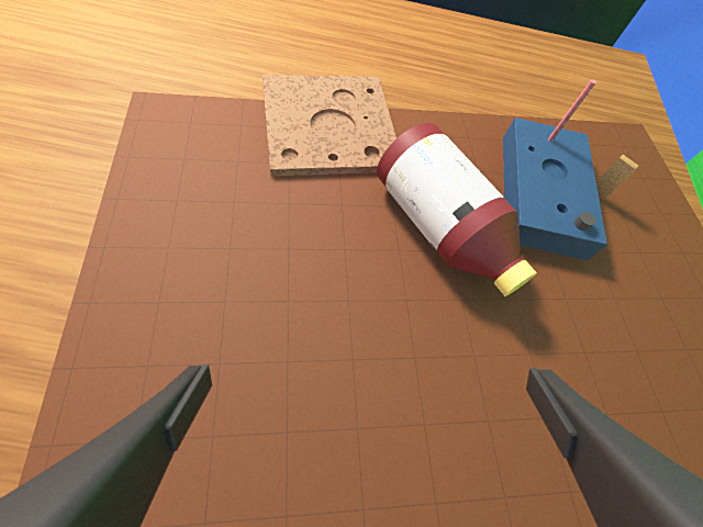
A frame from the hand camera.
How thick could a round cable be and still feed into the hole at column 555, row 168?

0.027 meters

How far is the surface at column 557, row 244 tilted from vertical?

0 deg

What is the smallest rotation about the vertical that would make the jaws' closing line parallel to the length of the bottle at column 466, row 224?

57 deg

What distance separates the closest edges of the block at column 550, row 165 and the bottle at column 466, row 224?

0.014 meters

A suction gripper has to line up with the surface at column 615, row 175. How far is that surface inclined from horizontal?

90 deg

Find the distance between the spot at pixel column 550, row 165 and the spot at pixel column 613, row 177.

0.060 meters

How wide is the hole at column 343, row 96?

0.026 meters

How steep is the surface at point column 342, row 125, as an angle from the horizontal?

0 deg

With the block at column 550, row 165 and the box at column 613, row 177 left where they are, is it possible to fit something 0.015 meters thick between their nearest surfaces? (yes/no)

no

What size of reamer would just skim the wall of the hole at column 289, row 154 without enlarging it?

0.016 meters

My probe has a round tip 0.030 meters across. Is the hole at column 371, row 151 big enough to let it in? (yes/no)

no

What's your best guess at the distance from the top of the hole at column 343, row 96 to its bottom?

0.004 meters

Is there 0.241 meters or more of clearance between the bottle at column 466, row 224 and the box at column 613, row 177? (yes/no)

no

